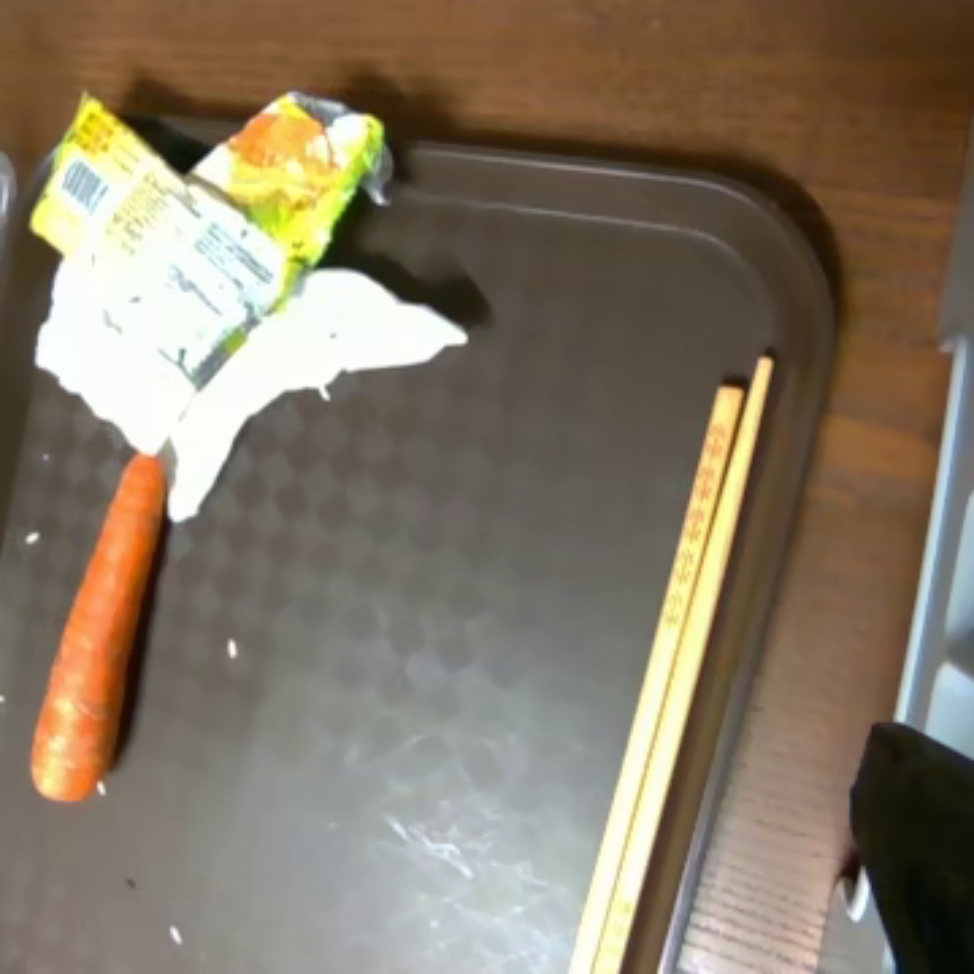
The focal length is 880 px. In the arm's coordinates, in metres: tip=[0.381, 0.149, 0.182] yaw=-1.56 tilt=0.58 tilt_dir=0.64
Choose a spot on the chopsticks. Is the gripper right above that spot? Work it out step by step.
Chopsticks: at (675, 664)
Going straight down, the gripper lands at: (630, 617)
Offset right in the picture ≈ 0.013 m
Offset up in the picture ≈ -0.013 m
Picture right, in the arm's axes = (cos(yaw), sin(yaw)) = (cos(-1.56), sin(-1.56)) = (0.011, -1.000)
Picture up, in the arm's axes = (-sin(yaw), cos(yaw)) = (1.000, 0.011)
Move = offset right · picture right + offset up · picture up = 0.013 · (0.011, -1.000) + (-0.013) · (1.000, 0.011) = (-0.013, -0.013) m
Target = tip + move = (0.381, 0.149) + (-0.013, -0.013) = (0.368, 0.136) m
Length of the move = √((-0.013)² + (-0.013)²) = 0.018 m
Lined up (within 0.02 m)? 0.018 < 0.02, so yes
